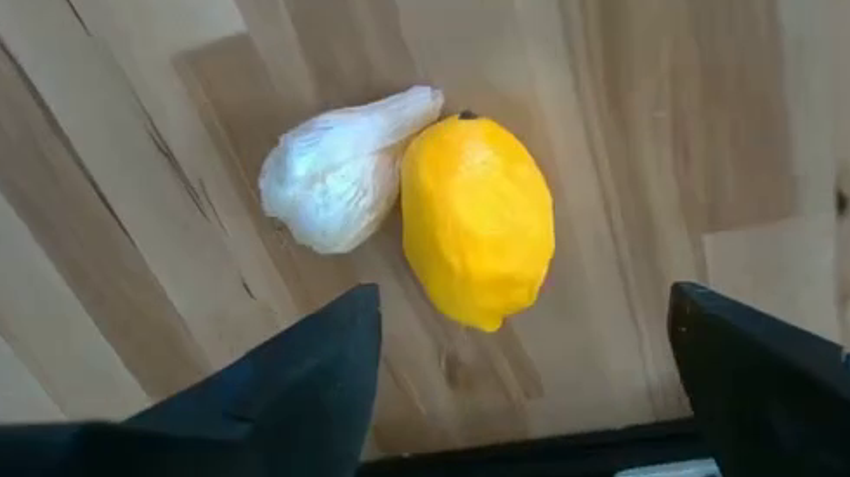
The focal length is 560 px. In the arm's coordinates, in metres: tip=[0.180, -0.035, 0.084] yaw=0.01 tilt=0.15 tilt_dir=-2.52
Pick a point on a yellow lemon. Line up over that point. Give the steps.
Yellow lemon: at (476, 219)
Going straight down, the gripper lands at: (546, 171)
Gap right in the picture ≈ -0.019 m
Gap up in the picture ≈ -0.007 m
Picture right, in the arm's axes = (cos(yaw), sin(yaw)) = (cos(0.01), sin(0.01)) = (1.000, 0.010)
Picture up, in the arm's axes = (-sin(yaw), cos(yaw)) = (-0.010, 1.000)
Move = gap right * picture right + gap up * picture up = -0.019 * (1.000, 0.010) + (-0.007) * (-0.010, 1.000) = (-0.019, -0.007) m
Target = tip + move = (0.180, -0.035) + (-0.019, -0.007) = (0.161, -0.042) m
Distance to move = sqrt((-0.019)^2 + (-0.007)^2) = 0.02025 m
Lined up before moving (within 0.02 m)? 0.02025 >= 0.02, so no
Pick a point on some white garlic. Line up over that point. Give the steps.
White garlic: at (333, 182)
Going straight down, the gripper lands at: (546, 171)
Gap right in the picture ≈ -0.061 m
Gap up in the picture ≈ 0.001 m
Picture right, in the arm's axes = (cos(yaw), sin(yaw)) = (cos(0.01), sin(0.01)) = (1.000, 0.010)
Picture up, in the arm's axes = (-sin(yaw), cos(yaw)) = (-0.010, 1.000)
Move = gap right * picture right + gap up * picture up = -0.061 * (1.000, 0.010) + 0.001 * (-0.010, 1.000) = (-0.061, 0.000) m
Target = tip + move = (0.180, -0.035) + (-0.061, 0.000) = (0.119, -0.035) m
Distance to move = sqrt((-0.061)^2 + 0.000^2) = 0.061 m
Lined up before moving (within 0.02 m)? 0.061 >= 0.02, so no
